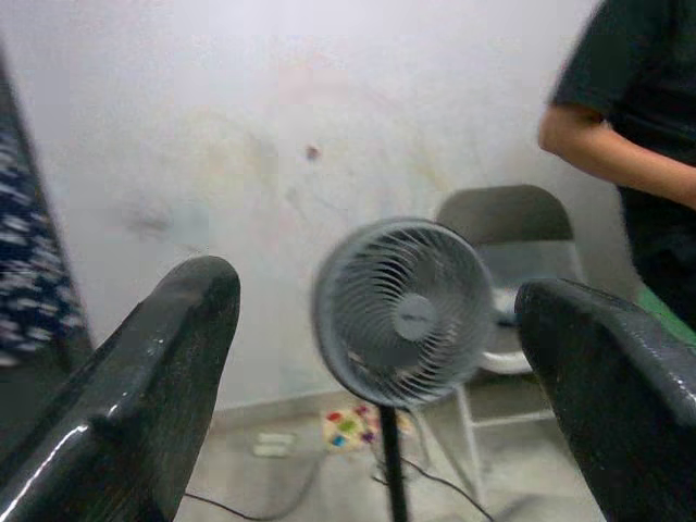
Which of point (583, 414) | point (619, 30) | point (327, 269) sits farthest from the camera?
point (619, 30)

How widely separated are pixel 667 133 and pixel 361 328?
0.64 metres

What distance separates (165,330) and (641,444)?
0.235ft

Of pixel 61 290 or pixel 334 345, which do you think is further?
pixel 61 290

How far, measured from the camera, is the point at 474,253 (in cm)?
61.6

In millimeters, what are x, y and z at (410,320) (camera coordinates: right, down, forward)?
(81, 78, 588)

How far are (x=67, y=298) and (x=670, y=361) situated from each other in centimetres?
118.4

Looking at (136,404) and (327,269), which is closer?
(136,404)

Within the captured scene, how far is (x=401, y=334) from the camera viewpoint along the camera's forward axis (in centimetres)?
58.7

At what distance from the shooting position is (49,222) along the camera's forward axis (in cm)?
120.7

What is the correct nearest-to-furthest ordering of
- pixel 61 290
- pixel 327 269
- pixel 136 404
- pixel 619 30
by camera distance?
1. pixel 136 404
2. pixel 327 269
3. pixel 619 30
4. pixel 61 290

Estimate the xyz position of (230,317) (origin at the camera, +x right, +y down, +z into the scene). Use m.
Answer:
(-0.026, 0.012, 0.095)

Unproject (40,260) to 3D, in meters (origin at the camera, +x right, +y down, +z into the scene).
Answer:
(-0.675, -0.003, 0.967)

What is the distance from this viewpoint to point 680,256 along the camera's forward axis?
2.421 ft

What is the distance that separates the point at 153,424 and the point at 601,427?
0.07 metres

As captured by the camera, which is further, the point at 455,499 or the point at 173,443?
the point at 455,499

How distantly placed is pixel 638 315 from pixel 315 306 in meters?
0.51

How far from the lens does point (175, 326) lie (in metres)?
0.07

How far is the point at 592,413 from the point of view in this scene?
0.07 meters

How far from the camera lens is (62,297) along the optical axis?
1.01 m

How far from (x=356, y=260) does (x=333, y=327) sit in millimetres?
92

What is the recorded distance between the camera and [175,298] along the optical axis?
75 millimetres

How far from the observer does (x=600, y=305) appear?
77 mm
